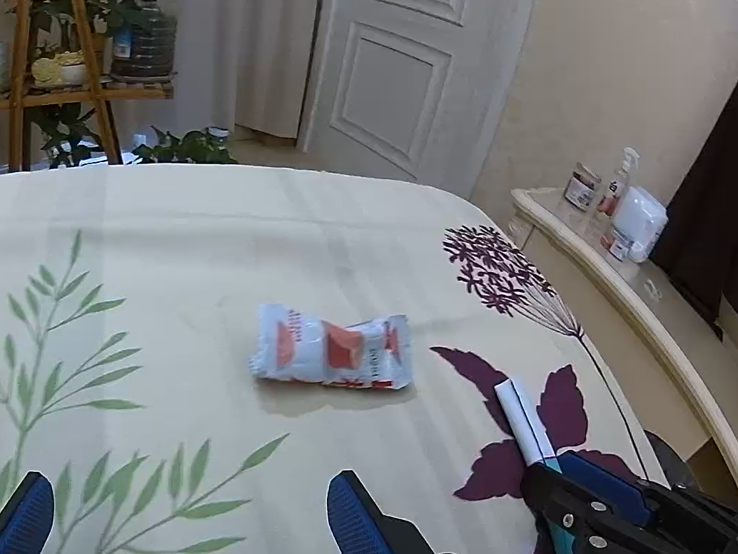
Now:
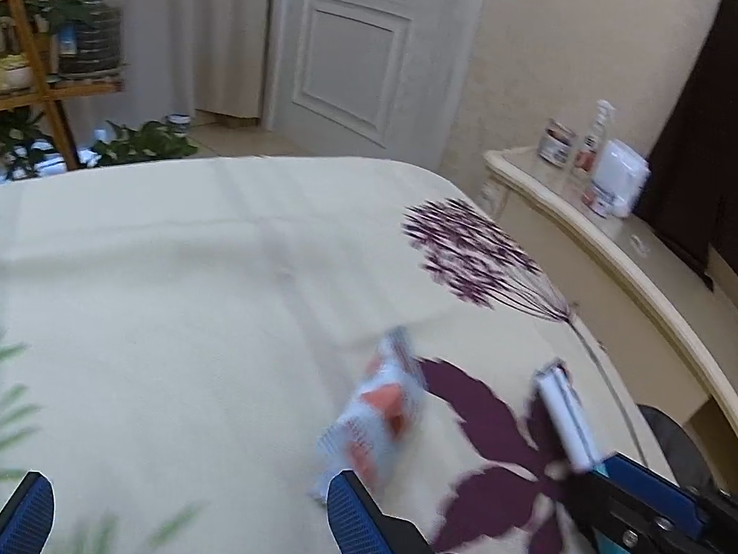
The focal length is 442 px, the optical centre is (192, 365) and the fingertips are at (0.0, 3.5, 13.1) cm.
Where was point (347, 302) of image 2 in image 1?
[397, 297]
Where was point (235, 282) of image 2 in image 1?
[304, 270]
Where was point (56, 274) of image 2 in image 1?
[147, 245]
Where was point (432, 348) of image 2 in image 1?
[466, 342]
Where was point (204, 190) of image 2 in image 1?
[272, 192]
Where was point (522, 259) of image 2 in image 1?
[541, 282]
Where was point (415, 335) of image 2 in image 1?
[452, 330]
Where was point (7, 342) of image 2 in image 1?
[104, 297]
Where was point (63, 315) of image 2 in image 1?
[156, 279]
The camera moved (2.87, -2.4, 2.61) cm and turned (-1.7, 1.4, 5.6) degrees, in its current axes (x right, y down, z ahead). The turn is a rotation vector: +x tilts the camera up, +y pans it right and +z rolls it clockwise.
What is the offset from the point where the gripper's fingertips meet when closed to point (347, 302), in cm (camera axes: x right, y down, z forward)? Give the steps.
Match in image 1: (397, 297)
Lens distortion: too large to triangulate
Estimated depth ≈ 18.9 cm
Right of the camera ≈ 7.0 cm
Down from the camera ≈ -2.9 cm
Offset = (right, down, depth) - fingertips = (7.0, -2.9, 18.9) - (0.0, 3.5, 13.1) = (7.0, -6.4, 5.8) cm
Between the fingers? no
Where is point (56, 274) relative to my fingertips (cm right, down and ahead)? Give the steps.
Match in image 1: (147, 245)
Lens distortion: too large to triangulate
Estimated depth ≈ 19.7 cm
Right of the camera ≈ -6.4 cm
Down from the camera ≈ -4.3 cm
Offset = (right, down, depth) - fingertips = (-6.4, -4.3, 19.7) - (0.0, 3.5, 13.1) = (-6.4, -7.8, 6.6) cm
Between the fingers? no
